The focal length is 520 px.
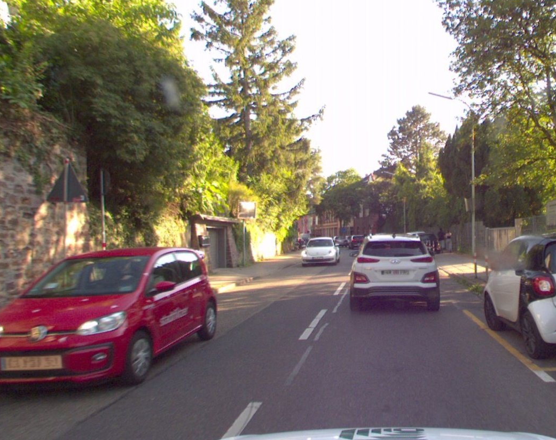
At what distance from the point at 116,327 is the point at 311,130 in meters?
34.3

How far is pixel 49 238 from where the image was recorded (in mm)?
11062

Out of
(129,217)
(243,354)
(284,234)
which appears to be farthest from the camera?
(284,234)

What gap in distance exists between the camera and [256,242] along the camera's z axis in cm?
3223

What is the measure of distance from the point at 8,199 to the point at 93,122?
3.63 metres

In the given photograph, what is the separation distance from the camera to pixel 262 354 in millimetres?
7085

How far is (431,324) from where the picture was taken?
27.9 feet

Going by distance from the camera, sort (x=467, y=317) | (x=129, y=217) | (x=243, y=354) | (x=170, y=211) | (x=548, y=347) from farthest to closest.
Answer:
(x=170, y=211), (x=129, y=217), (x=467, y=317), (x=243, y=354), (x=548, y=347)

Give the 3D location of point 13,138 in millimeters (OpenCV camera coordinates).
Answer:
(-4412, -1376, 10058)

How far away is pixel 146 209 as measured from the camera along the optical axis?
1522cm

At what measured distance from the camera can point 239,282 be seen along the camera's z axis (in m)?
18.5

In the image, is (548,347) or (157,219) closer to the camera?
(548,347)

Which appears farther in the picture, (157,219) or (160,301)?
(157,219)

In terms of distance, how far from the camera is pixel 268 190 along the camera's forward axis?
35.6 metres

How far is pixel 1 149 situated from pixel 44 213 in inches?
59.9

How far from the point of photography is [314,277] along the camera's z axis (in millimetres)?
19615

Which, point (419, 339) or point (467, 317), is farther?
point (467, 317)

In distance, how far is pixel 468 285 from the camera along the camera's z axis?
14709mm

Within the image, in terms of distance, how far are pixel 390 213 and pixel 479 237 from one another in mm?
44519

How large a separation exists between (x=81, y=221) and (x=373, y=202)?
65.6m

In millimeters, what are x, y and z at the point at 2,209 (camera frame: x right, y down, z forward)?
(-4496, -159, 9858)

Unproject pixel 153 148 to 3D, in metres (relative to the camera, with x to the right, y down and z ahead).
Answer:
(-2.86, -1.69, 13.48)

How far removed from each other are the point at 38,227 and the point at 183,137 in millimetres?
4561
